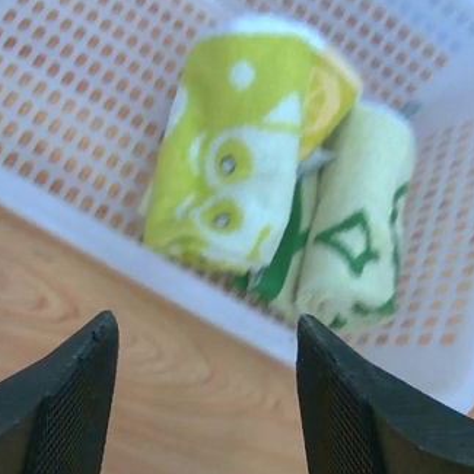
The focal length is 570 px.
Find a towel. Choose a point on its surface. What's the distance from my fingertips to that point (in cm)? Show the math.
Where the fingertips would meet: at (205, 336), depth ≈ 14.9 cm
Towel: at (350, 272), depth ≈ 30.0 cm
Ahead = object depth - fingertip depth = 30.0 - 14.9 = 15.1 cm
Right of the fingertips ≈ 7.5 cm
Down from the fingertips ≈ -1.3 cm
Distance = √(ahead² + right² + down²) = √(15.1² + 7.5² + (-1.3)²) = 16.9 cm
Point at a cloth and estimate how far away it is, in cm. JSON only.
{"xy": [273, 283], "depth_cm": 31.8}
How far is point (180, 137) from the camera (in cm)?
31.3
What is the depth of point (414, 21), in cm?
35.1
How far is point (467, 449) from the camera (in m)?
0.070
